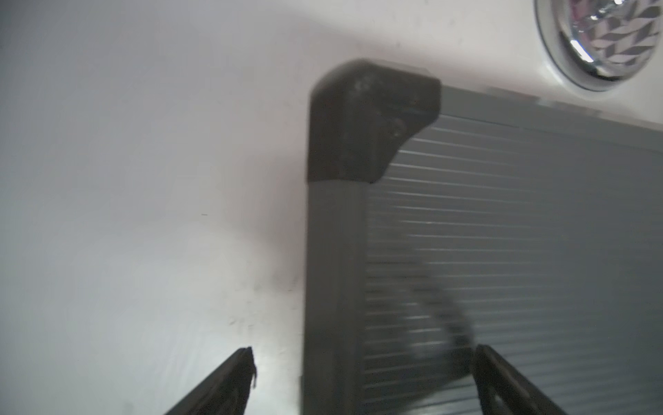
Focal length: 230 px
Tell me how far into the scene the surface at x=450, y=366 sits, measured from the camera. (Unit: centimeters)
~10 cm
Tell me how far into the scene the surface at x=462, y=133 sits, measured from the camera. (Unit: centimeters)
~10 cm
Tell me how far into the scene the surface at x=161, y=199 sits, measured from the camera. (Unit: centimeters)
~16 cm
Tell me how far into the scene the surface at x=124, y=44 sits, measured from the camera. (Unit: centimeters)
~16 cm
